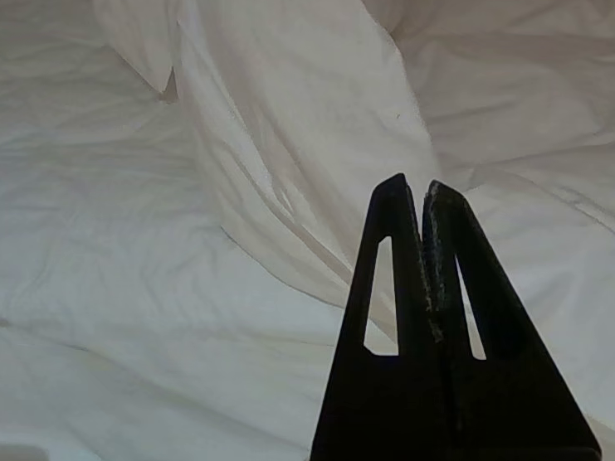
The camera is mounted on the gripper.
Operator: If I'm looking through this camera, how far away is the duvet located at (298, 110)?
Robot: 313 mm
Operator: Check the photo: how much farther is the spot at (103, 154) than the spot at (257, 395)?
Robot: 90 mm
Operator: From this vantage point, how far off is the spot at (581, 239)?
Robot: 280 mm
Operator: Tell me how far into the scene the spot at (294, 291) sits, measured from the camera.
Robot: 423 mm
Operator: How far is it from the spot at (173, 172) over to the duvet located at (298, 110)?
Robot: 235 mm
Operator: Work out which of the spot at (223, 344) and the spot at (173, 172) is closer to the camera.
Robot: the spot at (223, 344)
